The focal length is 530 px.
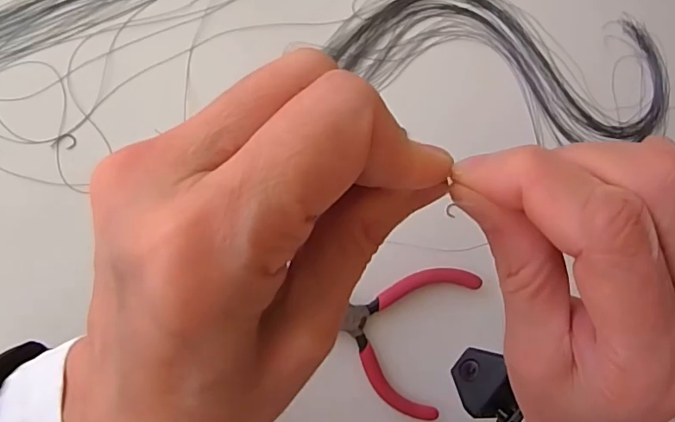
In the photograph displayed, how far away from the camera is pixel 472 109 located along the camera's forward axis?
44.4cm

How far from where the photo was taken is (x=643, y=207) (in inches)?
3.72

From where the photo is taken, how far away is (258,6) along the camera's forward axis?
1.025 ft

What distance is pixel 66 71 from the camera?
0.279 meters

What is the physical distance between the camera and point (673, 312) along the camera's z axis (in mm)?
94

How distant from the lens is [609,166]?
0.327ft

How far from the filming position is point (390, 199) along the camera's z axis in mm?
124

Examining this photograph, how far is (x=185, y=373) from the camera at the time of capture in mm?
97
